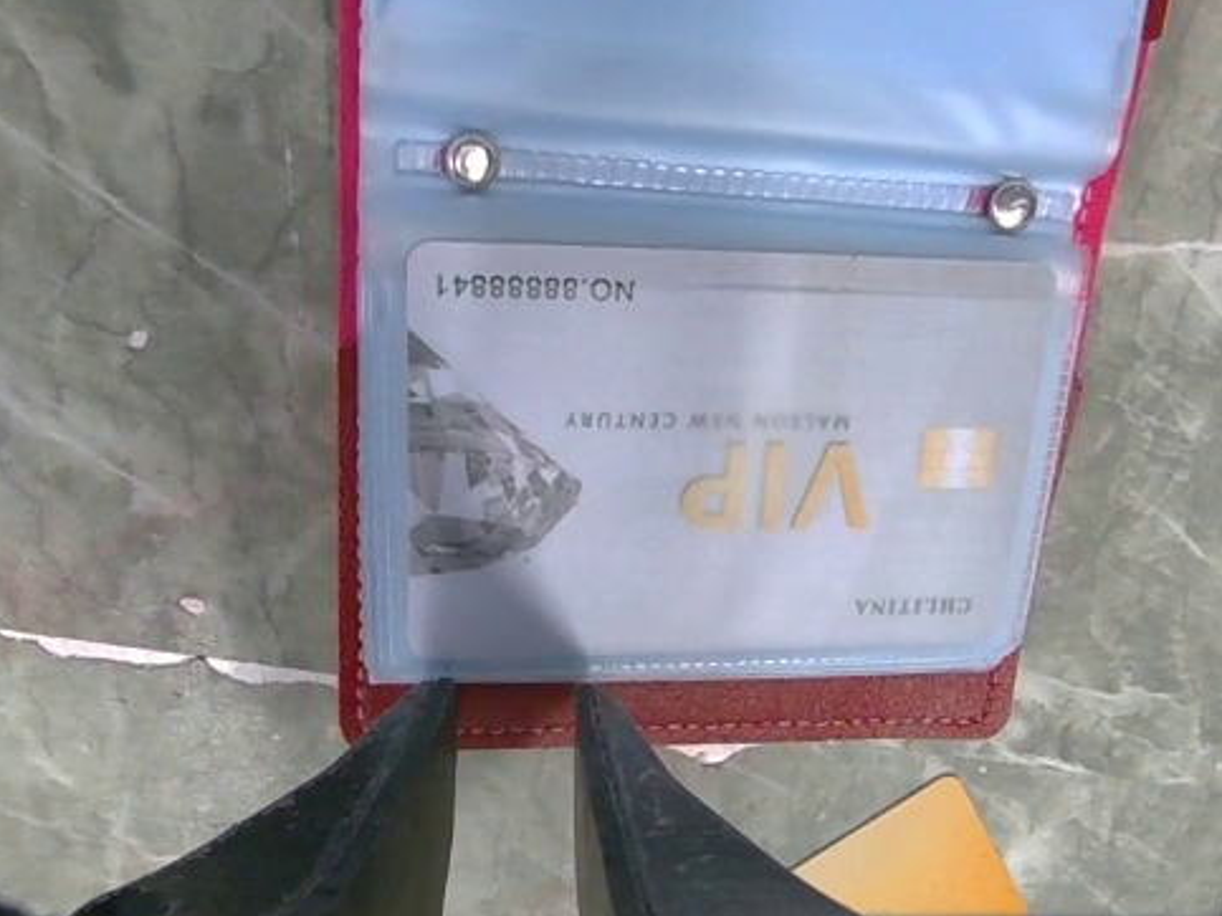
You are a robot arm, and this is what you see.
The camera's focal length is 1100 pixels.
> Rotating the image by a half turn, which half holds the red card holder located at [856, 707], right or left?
Left
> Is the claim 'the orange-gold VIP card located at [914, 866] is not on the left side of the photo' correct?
Yes
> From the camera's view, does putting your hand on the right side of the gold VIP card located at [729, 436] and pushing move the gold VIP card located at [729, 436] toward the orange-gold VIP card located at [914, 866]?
No
